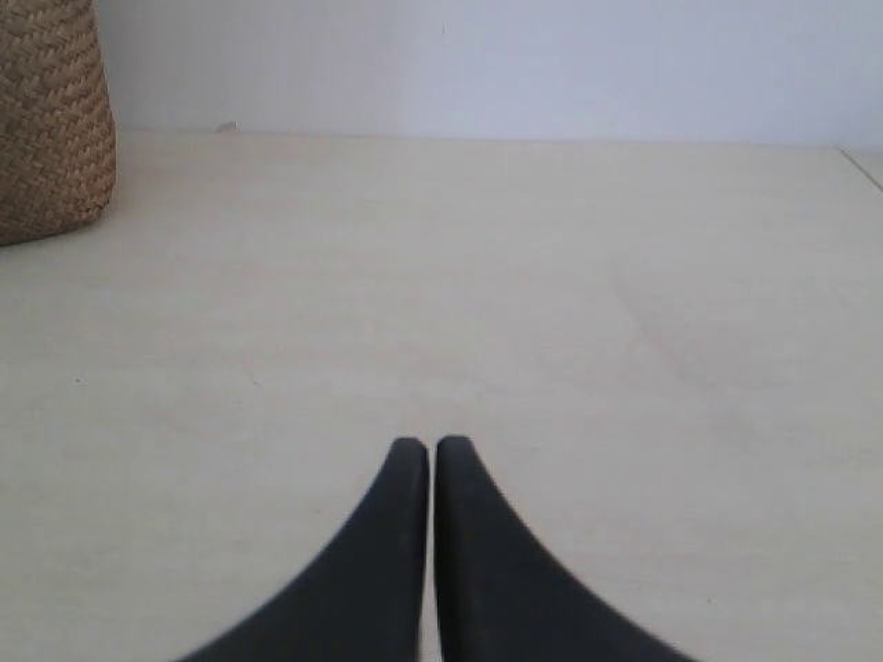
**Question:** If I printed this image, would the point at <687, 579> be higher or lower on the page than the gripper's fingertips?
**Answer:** lower

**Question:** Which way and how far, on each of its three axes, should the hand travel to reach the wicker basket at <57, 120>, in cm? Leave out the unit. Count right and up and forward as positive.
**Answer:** (-23.9, 2.8, 35.3)

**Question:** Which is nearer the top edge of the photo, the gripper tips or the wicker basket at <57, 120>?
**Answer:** the wicker basket at <57, 120>

